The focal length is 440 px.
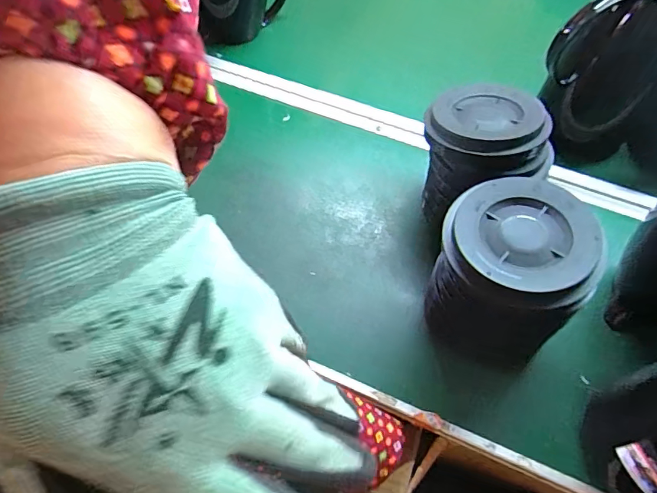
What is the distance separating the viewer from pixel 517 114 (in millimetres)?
444

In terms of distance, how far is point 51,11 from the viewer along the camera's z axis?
139mm

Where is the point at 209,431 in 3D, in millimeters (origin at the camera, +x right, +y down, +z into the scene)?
(-35, 54, 128)

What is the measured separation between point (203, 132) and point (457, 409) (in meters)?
0.343

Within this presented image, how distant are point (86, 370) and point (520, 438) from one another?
39.5 centimetres

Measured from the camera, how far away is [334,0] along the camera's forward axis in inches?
41.90

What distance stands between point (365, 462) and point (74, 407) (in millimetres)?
118

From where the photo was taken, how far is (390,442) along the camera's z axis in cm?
35.4

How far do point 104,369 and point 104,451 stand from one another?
2.1 centimetres

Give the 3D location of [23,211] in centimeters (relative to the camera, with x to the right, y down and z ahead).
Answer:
(-8.4, -1.0, 12.0)

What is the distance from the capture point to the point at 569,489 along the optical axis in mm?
385

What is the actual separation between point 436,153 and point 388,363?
21.9cm

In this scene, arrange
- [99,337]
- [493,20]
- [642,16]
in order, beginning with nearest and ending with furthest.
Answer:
[99,337] → [642,16] → [493,20]

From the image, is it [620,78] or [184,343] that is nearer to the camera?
[184,343]

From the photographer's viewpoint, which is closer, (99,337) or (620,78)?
(99,337)

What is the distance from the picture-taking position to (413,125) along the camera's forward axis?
1.970 ft

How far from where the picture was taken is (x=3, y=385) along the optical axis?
11.3 cm

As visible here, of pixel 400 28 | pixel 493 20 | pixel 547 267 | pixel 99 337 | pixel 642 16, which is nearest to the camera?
pixel 99 337

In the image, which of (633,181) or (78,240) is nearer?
(78,240)

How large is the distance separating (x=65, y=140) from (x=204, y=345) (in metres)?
0.075

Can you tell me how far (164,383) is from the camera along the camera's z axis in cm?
12.4

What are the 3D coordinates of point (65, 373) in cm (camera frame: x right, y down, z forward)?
(-6.9, 3.4, 11.6)

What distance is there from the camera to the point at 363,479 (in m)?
0.180
